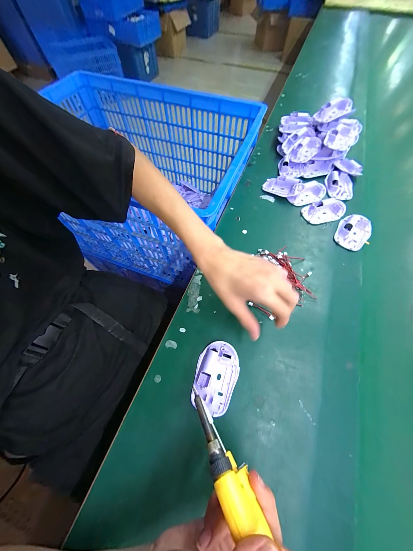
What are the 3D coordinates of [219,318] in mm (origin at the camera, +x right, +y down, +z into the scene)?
(23, 75, 328)

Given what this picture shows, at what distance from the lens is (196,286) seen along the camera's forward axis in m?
0.357

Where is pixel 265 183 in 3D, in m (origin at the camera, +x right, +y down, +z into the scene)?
(0.151, -0.234, 0.475)

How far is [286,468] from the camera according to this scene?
235mm

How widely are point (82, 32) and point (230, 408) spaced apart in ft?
9.767

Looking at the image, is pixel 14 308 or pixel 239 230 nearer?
pixel 14 308

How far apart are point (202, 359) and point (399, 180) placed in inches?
82.22

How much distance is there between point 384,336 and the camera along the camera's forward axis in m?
0.319

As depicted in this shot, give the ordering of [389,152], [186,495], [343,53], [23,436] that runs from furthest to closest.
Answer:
[389,152] > [343,53] > [23,436] > [186,495]

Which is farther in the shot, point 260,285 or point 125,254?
point 125,254

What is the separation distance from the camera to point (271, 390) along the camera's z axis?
10.86 inches

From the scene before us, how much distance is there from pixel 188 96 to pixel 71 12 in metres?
2.239

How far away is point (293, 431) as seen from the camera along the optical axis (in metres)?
0.252

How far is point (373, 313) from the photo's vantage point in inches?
13.19

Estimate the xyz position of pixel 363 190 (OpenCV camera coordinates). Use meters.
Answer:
(1.471, -0.794, 1.750)

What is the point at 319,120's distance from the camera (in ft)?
1.607

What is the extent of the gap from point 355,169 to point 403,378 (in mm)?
451

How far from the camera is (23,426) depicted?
0.288m

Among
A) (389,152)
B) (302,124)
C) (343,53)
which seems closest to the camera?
(302,124)

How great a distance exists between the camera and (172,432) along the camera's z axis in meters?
0.260

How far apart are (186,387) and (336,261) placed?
14.19 inches

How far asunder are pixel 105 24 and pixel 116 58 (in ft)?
0.641

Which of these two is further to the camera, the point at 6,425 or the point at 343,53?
the point at 343,53
